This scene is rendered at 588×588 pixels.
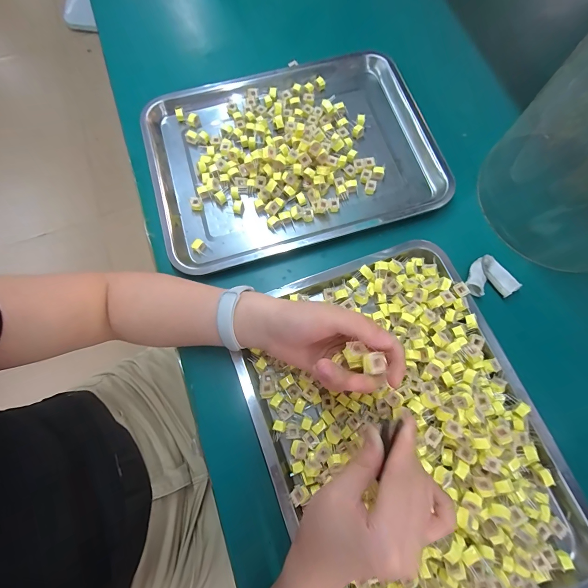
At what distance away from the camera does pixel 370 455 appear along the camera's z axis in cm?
23.3

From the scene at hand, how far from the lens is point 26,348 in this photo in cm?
27.0

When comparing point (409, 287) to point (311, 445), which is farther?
point (409, 287)

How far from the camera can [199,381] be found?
37.4 cm

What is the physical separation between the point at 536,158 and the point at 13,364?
1.904 ft

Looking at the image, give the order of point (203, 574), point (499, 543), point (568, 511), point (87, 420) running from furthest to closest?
point (203, 574), point (87, 420), point (568, 511), point (499, 543)

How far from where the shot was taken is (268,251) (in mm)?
398

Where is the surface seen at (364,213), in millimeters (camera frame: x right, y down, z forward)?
(97, -112, 428)

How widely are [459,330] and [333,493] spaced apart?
0.765ft

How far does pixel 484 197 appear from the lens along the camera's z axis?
1.403ft

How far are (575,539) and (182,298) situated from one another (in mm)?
477

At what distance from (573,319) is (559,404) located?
0.428 ft

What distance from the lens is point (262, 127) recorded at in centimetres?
43.9

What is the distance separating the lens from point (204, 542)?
45.9 cm

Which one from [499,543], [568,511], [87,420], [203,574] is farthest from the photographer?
[203,574]

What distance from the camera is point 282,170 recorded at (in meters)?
0.420

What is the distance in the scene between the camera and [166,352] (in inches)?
21.77

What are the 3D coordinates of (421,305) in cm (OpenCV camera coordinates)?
(15.3, 1.4, 37.3)

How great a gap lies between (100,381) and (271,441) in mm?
331

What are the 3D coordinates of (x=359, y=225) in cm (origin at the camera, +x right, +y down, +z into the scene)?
(8.6, -9.1, 41.0)

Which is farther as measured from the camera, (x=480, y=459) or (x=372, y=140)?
(x=372, y=140)

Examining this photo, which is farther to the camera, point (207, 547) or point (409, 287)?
point (207, 547)

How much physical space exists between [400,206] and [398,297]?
0.444 feet
